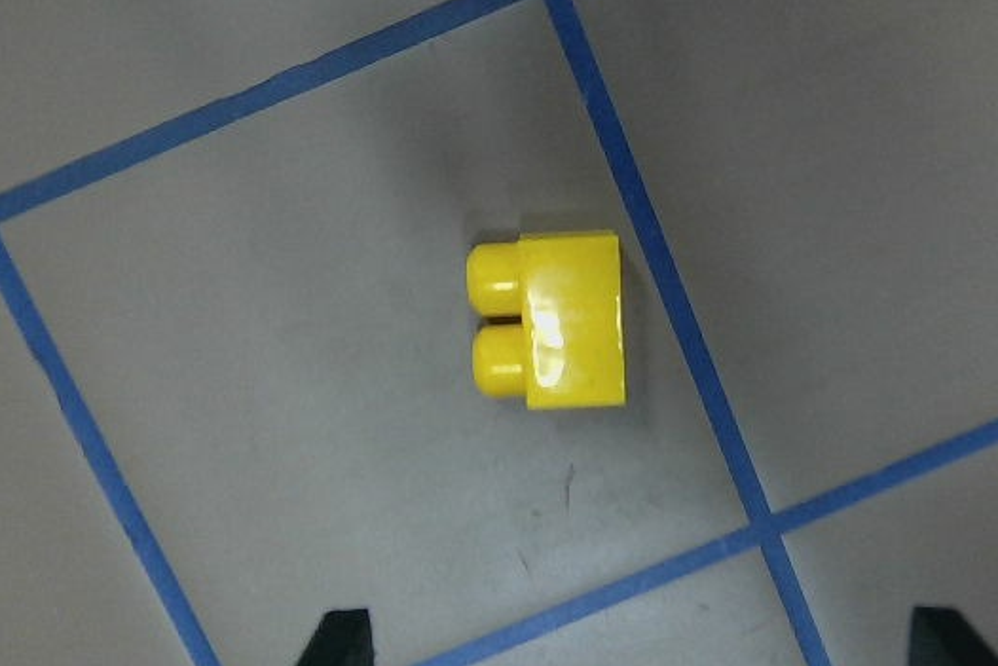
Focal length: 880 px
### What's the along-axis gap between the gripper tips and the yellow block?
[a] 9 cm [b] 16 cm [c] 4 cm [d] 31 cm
[b] 16 cm

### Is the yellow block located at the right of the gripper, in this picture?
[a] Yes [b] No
[b] No

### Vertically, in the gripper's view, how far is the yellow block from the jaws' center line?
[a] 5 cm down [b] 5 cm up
[b] 5 cm up

